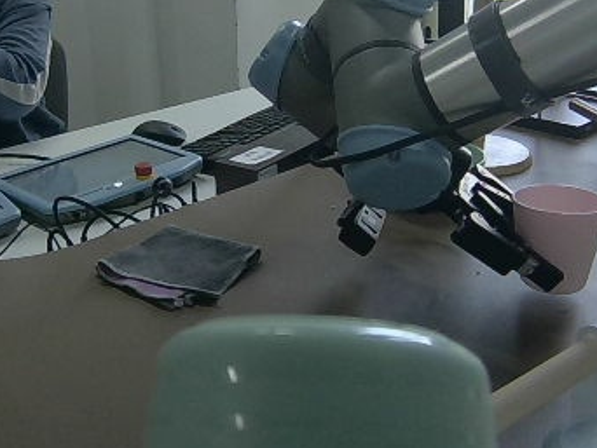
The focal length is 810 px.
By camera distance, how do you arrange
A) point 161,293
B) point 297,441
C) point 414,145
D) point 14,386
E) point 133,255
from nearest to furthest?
1. point 297,441
2. point 414,145
3. point 14,386
4. point 161,293
5. point 133,255

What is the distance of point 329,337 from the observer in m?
0.100

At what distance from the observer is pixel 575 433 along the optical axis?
33.6 centimetres

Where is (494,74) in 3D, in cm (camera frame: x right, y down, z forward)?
(13.1, -10.1, 54.6)

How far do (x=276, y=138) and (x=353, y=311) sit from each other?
26.47 inches

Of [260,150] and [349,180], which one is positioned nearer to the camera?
[349,180]

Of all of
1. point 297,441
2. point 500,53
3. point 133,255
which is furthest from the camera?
point 133,255

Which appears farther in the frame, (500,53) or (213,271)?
(213,271)

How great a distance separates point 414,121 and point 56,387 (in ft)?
1.125

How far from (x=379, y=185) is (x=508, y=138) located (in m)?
0.623

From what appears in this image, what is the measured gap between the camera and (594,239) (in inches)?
28.81

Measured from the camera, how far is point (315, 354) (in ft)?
0.322

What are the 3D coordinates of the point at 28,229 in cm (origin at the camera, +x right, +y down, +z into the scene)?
(-39.3, 0.8, 116.6)

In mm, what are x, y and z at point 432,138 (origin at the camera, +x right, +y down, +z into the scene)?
(97, -62, 595)

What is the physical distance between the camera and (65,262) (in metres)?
0.839

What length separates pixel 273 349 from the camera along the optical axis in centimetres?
10.0

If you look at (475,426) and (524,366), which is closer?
(475,426)

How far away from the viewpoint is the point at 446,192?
0.714 m

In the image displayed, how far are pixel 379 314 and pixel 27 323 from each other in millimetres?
316

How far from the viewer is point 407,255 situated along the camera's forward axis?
856mm

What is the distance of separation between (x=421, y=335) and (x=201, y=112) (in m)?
1.698

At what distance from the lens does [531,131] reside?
1.259 metres

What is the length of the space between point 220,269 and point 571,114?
72.4cm
